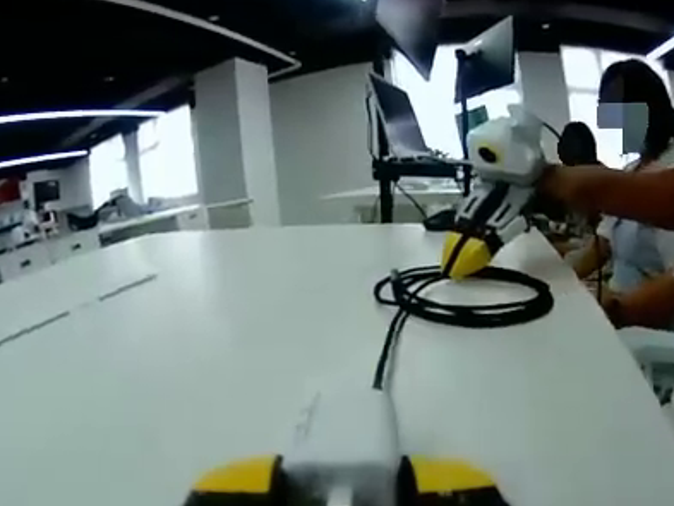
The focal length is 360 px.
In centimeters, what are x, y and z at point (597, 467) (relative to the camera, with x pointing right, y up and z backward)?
(11.3, -8.8, -10.3)

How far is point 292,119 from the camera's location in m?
5.251

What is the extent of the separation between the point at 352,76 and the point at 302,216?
2.255 meters

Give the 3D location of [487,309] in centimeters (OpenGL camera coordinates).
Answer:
(12.3, -4.4, -27.3)

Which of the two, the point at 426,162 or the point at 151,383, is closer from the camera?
the point at 151,383

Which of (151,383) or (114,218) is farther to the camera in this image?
(114,218)

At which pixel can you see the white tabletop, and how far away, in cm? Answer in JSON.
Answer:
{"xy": [90, 393], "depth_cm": 19.3}

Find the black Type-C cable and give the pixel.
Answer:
[390,345]

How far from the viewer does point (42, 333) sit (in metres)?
0.310

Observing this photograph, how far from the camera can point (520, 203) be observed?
1.129 ft

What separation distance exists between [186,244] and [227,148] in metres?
3.723

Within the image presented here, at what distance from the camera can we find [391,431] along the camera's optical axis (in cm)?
10.3

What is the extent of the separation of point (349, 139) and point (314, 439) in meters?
5.178

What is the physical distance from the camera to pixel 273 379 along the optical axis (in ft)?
0.695

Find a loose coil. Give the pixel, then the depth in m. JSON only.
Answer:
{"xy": [463, 294], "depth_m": 0.333}

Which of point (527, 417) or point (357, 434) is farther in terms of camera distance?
point (527, 417)

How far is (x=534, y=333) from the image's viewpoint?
0.773ft

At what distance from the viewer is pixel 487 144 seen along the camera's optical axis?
34.8cm

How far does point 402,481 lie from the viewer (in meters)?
0.089

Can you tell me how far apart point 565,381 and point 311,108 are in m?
5.453

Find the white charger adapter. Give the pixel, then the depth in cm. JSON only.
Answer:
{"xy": [342, 445], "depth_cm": 9.5}
